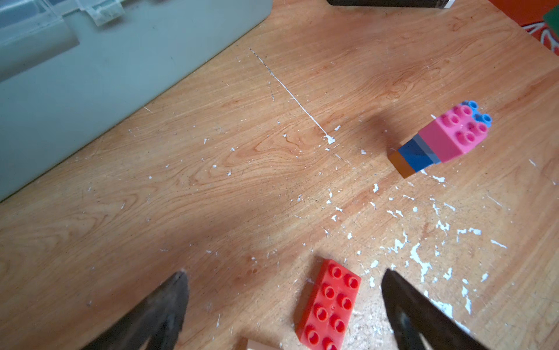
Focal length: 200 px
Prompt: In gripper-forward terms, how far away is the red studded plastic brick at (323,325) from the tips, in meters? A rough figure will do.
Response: 0.03 meters

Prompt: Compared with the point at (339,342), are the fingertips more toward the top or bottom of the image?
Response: top

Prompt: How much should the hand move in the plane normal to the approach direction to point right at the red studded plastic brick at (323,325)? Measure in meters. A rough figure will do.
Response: 0.03 meters to the right and 0.09 meters down

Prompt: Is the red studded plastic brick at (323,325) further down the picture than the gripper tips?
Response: yes

